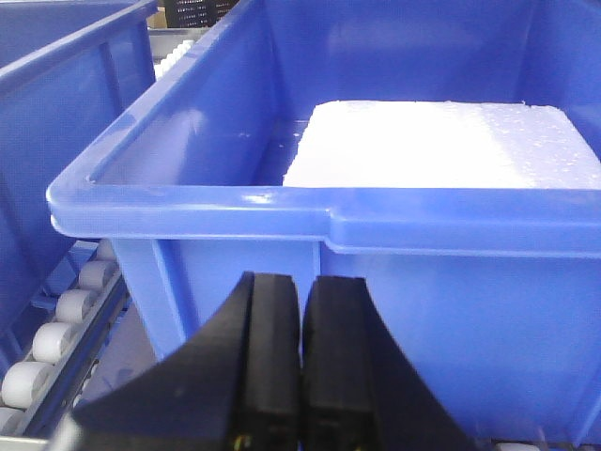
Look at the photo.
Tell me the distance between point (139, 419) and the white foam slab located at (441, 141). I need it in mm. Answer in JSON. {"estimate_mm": 382}
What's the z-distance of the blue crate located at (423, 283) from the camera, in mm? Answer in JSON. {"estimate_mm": 189}
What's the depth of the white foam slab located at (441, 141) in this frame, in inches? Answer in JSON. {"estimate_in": 15.9}
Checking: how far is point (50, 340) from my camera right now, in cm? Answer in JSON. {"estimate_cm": 33.3}
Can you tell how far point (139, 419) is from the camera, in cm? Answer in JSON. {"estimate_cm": 6.4}
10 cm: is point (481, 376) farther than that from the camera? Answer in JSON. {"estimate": true}
